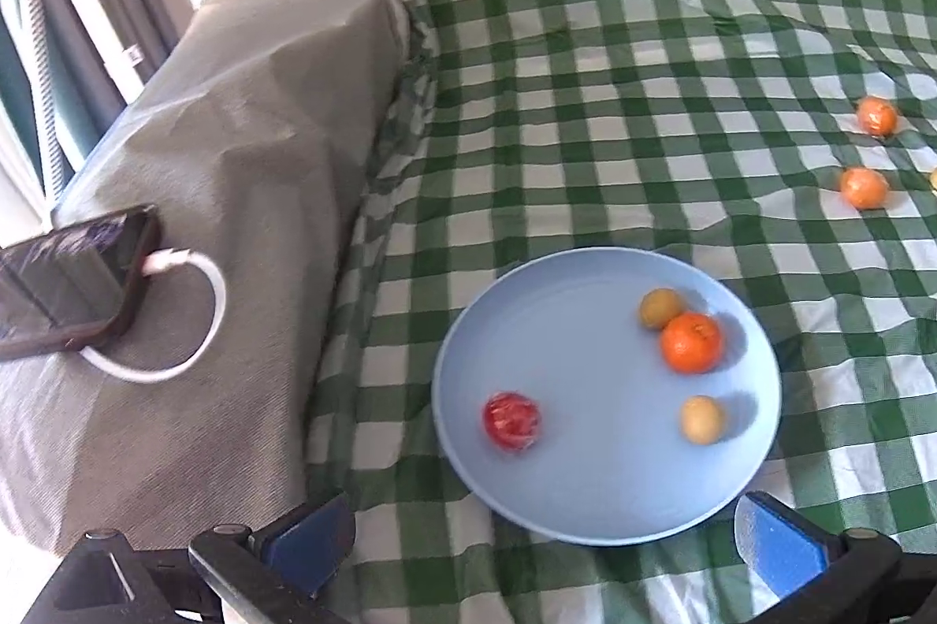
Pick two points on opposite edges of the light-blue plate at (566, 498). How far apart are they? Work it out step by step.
Real size ≈ 19.9 cm
Edges: (431, 396), (782, 396)
Size in the image = 782 - 431 = 351 px
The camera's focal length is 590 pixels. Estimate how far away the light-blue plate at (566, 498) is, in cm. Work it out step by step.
Depth = focal length · real size / size in the image = 590 · 19.9 / 351 = 33.5 cm
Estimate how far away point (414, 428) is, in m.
0.340
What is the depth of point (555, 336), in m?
0.370
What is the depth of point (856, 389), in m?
0.335
